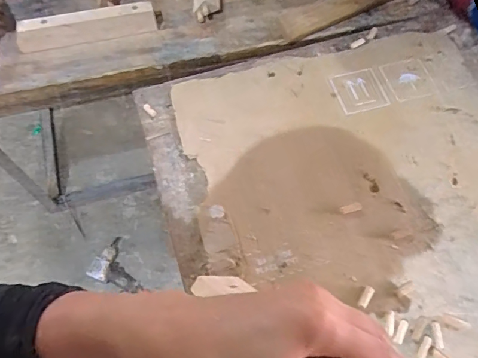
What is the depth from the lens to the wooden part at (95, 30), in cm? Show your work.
Opposite edges: (16, 38), (155, 16)
Real span across the view ≈ 24.5 cm
Span in the image = sqrt((155 - 16)^2 + (38 - 16)^2) = 141 px
Focal length ≈ 410 px
Depth = focal length * real span / span in the image = 410 * 24.5 / 141 = 71.2 cm
